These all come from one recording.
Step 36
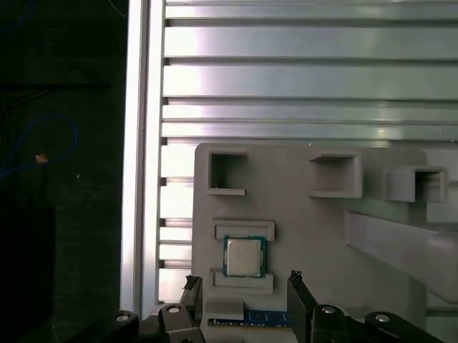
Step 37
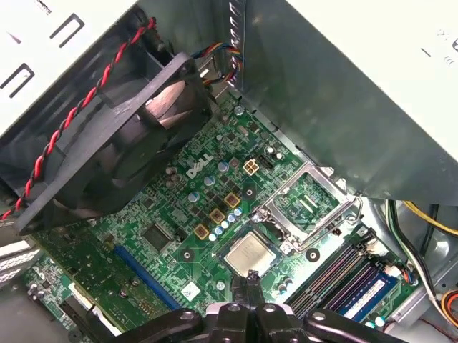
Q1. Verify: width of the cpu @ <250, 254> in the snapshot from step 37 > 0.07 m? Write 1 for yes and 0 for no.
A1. 0

